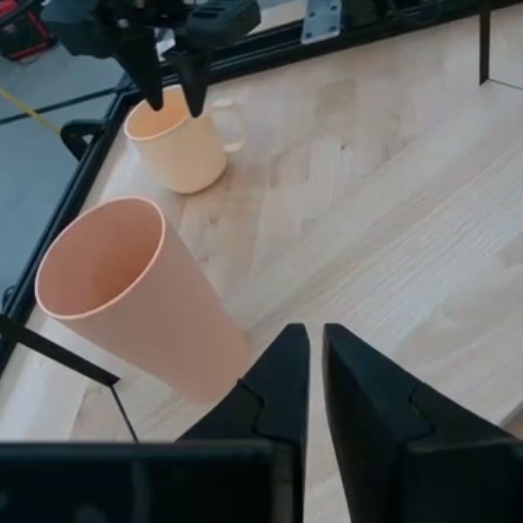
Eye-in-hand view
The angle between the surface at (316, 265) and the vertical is 90°.
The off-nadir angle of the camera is 43°.
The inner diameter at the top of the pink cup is 2.7 in.
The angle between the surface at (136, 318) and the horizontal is 89°.
